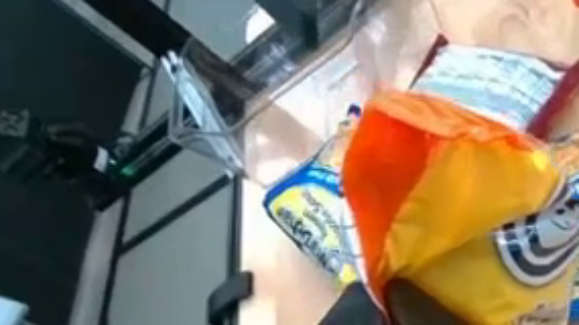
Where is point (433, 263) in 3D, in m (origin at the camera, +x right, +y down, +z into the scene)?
(0.022, 0.015, 0.097)

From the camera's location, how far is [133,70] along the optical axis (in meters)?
3.485

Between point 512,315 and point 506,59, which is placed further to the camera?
point 506,59

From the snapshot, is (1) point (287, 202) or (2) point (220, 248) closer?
(1) point (287, 202)

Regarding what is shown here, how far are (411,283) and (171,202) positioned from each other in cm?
259.9

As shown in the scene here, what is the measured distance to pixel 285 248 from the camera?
57.9cm

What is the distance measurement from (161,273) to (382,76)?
193.5 centimetres

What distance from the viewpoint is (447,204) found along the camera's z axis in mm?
93

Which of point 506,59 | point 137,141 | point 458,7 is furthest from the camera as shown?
point 137,141

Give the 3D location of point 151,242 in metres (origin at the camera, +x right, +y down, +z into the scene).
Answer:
(-0.542, 0.319, 2.590)

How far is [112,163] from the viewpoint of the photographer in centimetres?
87.7

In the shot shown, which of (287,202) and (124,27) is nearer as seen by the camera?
(287,202)

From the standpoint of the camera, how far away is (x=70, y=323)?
2620mm

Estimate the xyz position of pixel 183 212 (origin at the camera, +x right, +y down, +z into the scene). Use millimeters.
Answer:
(-404, 194, 2528)

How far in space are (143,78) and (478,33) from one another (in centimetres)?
312.4

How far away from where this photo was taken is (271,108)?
730 mm

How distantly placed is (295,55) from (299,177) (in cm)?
24.6

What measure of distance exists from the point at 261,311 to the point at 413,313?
48.2 centimetres

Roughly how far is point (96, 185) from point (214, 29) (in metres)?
0.280

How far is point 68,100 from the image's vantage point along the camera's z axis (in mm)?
3090

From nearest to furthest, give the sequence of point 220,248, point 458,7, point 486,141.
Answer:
point 486,141
point 458,7
point 220,248

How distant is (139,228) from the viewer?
273.8cm

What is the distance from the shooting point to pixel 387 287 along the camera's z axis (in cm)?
9.7
